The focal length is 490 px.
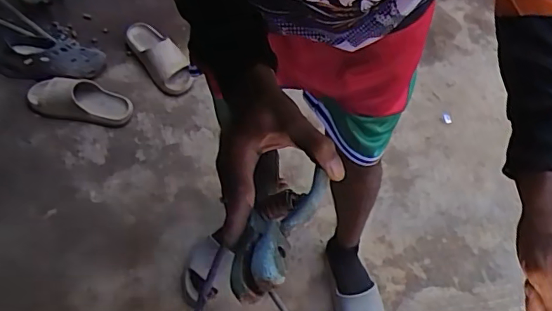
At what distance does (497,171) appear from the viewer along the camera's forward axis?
59.68 inches

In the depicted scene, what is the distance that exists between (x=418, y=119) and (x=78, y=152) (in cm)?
106.2

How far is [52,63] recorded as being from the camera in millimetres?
1510

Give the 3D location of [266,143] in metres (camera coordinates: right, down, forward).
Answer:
(-0.008, -0.011, 0.422)

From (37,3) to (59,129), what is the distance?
51.8 cm

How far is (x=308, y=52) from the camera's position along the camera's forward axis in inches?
29.37

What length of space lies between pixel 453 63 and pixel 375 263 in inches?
32.21

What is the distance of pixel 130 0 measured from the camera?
1.77m

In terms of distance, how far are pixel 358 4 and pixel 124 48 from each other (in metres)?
1.44

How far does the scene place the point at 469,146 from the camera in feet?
5.15

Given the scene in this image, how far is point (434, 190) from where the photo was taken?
147.5 centimetres

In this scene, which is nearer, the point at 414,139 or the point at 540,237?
the point at 540,237

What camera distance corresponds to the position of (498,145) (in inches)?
61.70

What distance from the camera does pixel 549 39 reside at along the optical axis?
38.5 centimetres

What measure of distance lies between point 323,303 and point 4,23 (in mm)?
1334

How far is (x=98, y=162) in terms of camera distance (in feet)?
4.72

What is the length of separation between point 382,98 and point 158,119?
99.7 cm

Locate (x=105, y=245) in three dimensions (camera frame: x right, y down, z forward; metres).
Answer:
(-0.457, 0.242, 1.318)

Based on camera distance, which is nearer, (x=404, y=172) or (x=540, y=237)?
(x=540, y=237)

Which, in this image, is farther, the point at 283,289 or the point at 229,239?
the point at 283,289

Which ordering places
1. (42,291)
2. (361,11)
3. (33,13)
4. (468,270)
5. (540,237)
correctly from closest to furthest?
(540,237) < (361,11) < (42,291) < (468,270) < (33,13)

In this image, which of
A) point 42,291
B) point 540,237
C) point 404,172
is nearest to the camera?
point 540,237

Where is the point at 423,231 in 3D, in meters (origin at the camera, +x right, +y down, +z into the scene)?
(0.417, 0.214, 1.394)
